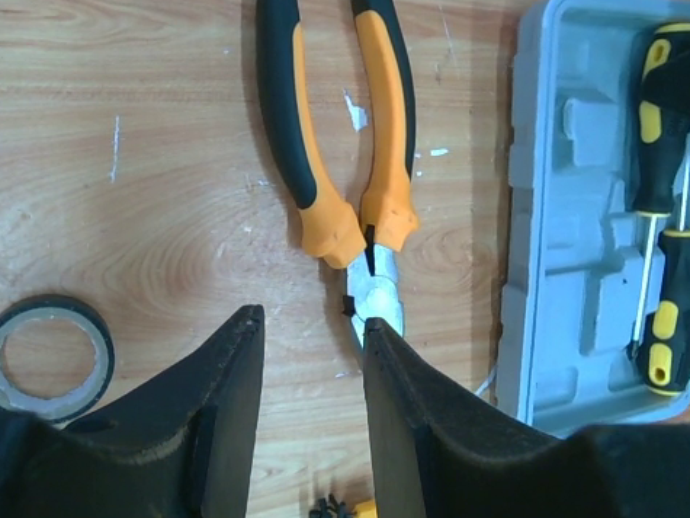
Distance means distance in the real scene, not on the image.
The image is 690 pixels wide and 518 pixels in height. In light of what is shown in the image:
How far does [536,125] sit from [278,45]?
0.362ft

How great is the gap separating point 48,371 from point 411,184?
0.516 feet

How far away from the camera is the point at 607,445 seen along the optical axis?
0.112ft

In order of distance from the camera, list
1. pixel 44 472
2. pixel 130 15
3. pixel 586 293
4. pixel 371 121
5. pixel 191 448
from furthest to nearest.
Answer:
pixel 586 293, pixel 371 121, pixel 130 15, pixel 191 448, pixel 44 472

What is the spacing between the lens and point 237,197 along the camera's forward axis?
0.211 metres

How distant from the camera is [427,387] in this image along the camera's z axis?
9.4 cm

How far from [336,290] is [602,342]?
0.138 meters

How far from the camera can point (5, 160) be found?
17.6 centimetres

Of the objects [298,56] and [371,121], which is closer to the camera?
[298,56]

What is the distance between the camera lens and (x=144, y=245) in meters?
0.199

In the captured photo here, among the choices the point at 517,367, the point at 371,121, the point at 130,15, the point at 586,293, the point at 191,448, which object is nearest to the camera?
the point at 191,448

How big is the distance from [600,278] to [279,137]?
6.68 inches

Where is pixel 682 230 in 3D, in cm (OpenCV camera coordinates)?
(16.8, -1.4, 28.9)

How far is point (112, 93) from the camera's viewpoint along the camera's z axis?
188mm

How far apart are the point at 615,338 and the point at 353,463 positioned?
14.2 cm

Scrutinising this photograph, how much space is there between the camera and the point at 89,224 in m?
0.190

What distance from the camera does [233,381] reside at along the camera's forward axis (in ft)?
0.311

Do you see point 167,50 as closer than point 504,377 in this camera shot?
Yes

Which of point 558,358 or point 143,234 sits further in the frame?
point 558,358

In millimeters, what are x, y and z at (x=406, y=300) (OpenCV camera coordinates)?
(26, 18, 250)

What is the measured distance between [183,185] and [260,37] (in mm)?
59

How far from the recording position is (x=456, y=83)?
245 mm

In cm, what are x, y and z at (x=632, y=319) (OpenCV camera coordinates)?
(14.1, 3.0, 28.6)
